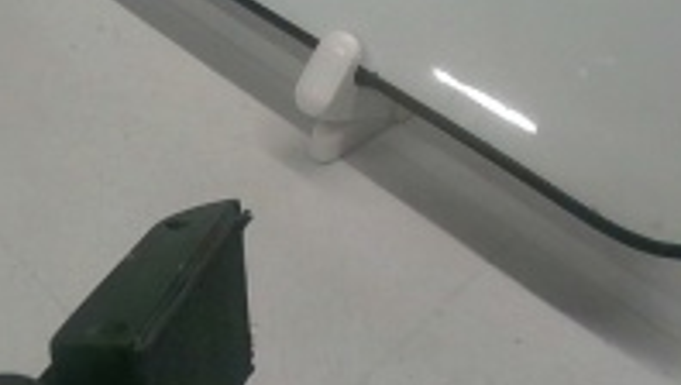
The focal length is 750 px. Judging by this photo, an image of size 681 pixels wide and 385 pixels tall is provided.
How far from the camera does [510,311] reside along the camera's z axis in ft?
0.579

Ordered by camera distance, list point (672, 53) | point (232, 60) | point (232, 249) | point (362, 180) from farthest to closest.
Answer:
point (232, 60) > point (362, 180) > point (672, 53) > point (232, 249)

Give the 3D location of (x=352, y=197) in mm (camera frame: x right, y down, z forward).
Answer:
(4, 1, 203)

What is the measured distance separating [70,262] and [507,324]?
0.108 metres

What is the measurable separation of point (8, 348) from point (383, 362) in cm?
8.5

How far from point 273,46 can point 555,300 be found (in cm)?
12.5

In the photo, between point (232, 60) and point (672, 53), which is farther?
point (232, 60)

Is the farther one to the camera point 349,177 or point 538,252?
point 349,177

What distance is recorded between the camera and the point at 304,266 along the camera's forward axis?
0.188 metres

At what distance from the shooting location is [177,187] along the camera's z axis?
0.207 m

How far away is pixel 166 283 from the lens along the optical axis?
79 mm

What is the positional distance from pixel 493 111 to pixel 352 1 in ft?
0.164

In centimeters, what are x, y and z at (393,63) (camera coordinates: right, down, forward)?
(1.4, -3.3, 19.0)

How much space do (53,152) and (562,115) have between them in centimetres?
14.0

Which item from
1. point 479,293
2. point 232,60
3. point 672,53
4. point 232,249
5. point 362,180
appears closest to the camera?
point 232,249

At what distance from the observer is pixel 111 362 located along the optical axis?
69 millimetres

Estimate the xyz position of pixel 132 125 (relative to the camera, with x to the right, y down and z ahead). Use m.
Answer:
(-0.060, -0.019, 0.224)

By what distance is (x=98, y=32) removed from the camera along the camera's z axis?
25.5cm

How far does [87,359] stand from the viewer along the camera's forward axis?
6.9 cm

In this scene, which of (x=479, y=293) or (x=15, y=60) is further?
(x=15, y=60)

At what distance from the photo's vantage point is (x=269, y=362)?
0.170 meters

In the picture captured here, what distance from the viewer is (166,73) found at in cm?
24.0

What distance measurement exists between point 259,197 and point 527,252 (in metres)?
0.073
